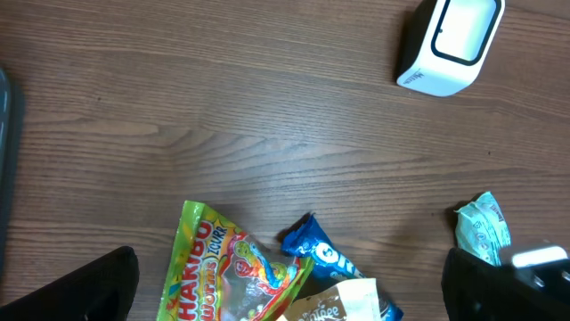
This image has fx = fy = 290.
[request] How much do the fingers need to go left or right to get in line with the teal packet at pixel <482, 230> (centimeters)?
[reply] That's 26.3 cm right.
[request] How far forward is the teal packet at pixel <482, 230>, measured from the fingertips along where the gripper points (centimeters)?
[reply] The teal packet at pixel <482, 230>: 23.5 cm.
[request] How far does the TCP still need to travel forward to reach the level of the blue Oreo pack at pixel <307, 242> (centimeters)?
[reply] 20.0 cm in the pointing direction.
[request] Given the wrist camera frame, should the end effector be moved up or down to point directly at the white barcode scanner at pixel <451, 28>?
[reply] Direction: up.
[request] Quick check: fingertips to the white barcode scanner at pixel <451, 28>, along the approach axis, how far (centimeters)?
[reply] Something like 31.5 cm.
[request] In which direction and by how much should the end effector translate sideways to align with the blue Oreo pack at pixel <307, 242> (centimeters)?
[reply] 2.6 cm right.
[request] How much left-right adjustment before the fingers are lined up with the white barcode scanner at pixel <451, 28> (centimeters)?
[reply] About 20.2 cm right, I think.
